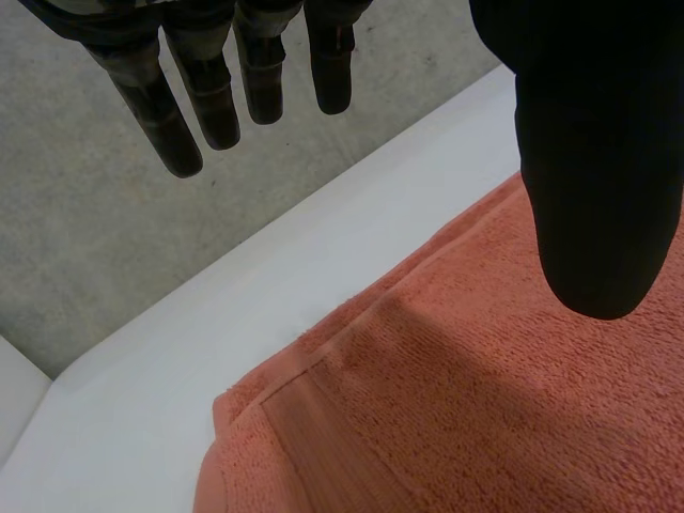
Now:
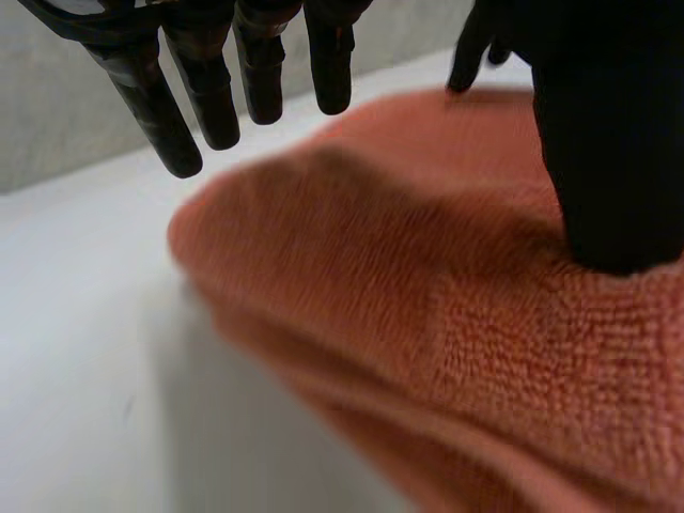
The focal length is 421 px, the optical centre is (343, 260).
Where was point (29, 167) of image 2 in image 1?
[244, 222]
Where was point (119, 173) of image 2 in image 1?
[314, 208]
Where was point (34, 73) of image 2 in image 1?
[238, 147]
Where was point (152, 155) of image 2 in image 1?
[333, 188]
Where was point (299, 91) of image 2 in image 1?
[436, 101]
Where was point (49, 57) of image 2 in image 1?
[246, 131]
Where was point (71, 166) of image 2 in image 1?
[271, 214]
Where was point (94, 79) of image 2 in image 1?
[278, 139]
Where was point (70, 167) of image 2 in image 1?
[271, 215]
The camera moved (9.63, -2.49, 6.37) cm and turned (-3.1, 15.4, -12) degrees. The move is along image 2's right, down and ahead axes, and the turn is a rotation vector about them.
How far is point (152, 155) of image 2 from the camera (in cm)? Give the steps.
Match in image 1: (333, 188)
Lens distortion: small
With the camera's turn undone = (333, 188) rotated by (3.1, -15.4, 12) degrees = (235, 148)
Shift in x = 235 - 152 = 83 px
Pixels from centre = 235 - 343 = -108 px
Depth = (focal length * move right - pixels from centre * move ahead) / shift = (421 * 9.63 - (-108) * 6.37) / 83 = (4054.23 - (-687.96)) / 83 = 4742.19 / 83 = 57.1 cm
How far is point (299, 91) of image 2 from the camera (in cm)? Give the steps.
Match in image 1: (436, 101)
Lens distortion: small
With the camera's turn undone = (436, 101) rotated by (3.1, -15.4, 12) degrees = (356, 91)
Shift in x = 356 - 299 = 57 px
Pixels from centre = 356 - 343 = 13 px
Depth = (focal length * move right - pixels from centre * move ahead) / shift = (421 * 9.63 - 13 * 6.37) / 57 = (4054.23 - 82.81) / 57 = 3971.42 / 57 = 69.7 cm
